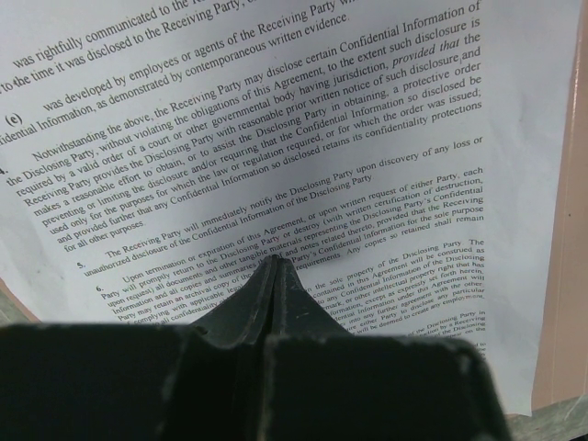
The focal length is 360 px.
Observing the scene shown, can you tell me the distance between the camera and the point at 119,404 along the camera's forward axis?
30 mm

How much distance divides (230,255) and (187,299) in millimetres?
29

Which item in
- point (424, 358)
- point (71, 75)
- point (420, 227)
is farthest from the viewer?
point (420, 227)

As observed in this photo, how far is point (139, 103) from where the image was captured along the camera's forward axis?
11.5 cm

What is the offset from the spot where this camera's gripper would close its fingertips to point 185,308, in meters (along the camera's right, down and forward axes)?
(-0.041, 0.020, 0.008)

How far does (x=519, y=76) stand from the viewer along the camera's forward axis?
0.402 feet

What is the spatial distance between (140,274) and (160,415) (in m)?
0.128

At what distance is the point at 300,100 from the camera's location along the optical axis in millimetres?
120

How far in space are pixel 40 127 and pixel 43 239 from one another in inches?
1.69

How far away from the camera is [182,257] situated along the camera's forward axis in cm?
14.5

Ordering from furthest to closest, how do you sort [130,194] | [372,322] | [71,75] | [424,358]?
[372,322] → [130,194] → [71,75] → [424,358]

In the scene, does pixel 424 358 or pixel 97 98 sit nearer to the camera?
pixel 424 358

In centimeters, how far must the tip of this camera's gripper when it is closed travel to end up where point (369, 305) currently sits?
5.1

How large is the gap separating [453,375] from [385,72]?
10.8 centimetres

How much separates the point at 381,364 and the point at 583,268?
0.198 meters

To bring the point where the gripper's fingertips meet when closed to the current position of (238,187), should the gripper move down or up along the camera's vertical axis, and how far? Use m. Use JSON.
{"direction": "up", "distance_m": 0.031}

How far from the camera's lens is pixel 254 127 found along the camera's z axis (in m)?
0.123

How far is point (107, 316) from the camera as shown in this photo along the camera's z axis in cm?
15.4

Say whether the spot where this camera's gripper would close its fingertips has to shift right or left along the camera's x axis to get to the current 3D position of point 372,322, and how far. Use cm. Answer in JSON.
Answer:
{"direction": "right", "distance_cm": 4.5}

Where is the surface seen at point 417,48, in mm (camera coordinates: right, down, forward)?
(40, -56, 115)

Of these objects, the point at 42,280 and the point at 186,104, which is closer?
the point at 186,104

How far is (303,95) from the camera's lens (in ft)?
0.392

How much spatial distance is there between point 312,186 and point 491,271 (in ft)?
0.321

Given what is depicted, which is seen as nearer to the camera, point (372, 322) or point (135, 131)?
point (135, 131)

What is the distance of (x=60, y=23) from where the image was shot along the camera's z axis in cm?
10.2

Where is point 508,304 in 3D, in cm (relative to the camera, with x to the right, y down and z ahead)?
(10.8, 4.1, 17.9)

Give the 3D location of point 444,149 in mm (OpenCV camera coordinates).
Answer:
(56, -27, 133)
